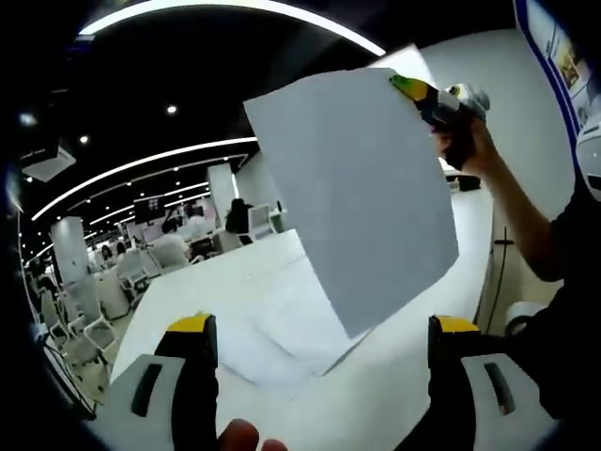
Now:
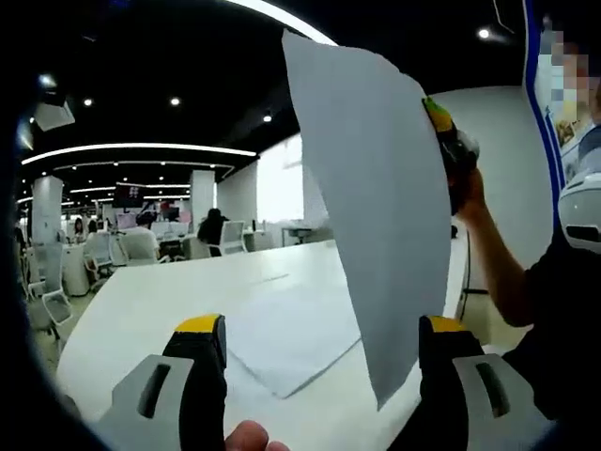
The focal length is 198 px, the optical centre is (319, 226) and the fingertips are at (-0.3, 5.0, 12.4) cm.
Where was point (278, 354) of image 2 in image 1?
[312, 332]
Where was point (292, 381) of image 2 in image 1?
[326, 360]
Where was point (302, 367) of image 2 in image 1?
[333, 344]
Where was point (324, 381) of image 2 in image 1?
[359, 355]
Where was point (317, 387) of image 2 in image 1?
[355, 360]
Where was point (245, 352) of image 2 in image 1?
[278, 336]
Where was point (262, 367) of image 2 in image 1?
[298, 347]
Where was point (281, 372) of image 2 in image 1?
[316, 350]
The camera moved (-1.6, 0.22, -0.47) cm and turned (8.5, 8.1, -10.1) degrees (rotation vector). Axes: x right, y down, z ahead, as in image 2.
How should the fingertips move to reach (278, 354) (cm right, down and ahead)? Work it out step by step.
Match in image 1: (312, 332)
Lens distortion: too large to triangulate
Depth ≈ 25.4 cm
Right of the camera ≈ -6.3 cm
Down from the camera ≈ 19.8 cm
Offset = (right, down, depth) - fingertips = (-6.3, 19.8, 25.4) - (-0.3, 5.0, 12.4) = (-6.0, 14.8, 13.0) cm
Would closing now pinch that exact spot? no
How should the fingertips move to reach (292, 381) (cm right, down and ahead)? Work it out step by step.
Match in image 1: (326, 360)
Lens distortion: too large to triangulate
Depth ≈ 19.4 cm
Right of the camera ≈ -3.4 cm
Down from the camera ≈ 19.9 cm
Offset = (right, down, depth) - fingertips = (-3.4, 19.9, 19.4) - (-0.3, 5.0, 12.4) = (-3.1, 14.9, 7.0) cm
Would closing now pinch that exact spot? no
